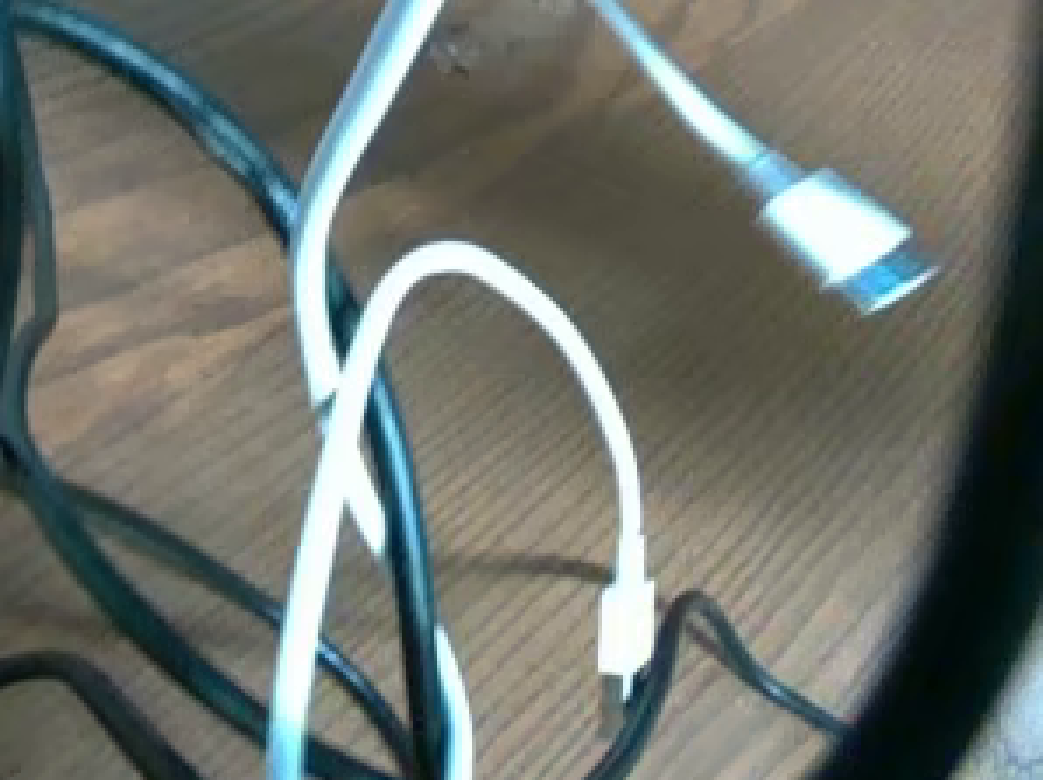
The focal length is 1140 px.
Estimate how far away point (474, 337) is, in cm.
30.5
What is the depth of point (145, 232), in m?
0.282
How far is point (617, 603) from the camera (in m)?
0.283
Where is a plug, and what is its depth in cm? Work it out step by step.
Pixel: (845, 236)
Edge pixels: (767, 156), (908, 297)
Apparent size = sqrt((908 - 767)**2 + (297 - 156)**2) = 199 px
Actual size ~ 6.7 cm
Depth = focal length * actual size / apparent size = 1140 * 6.7 / 199 = 38.4 cm
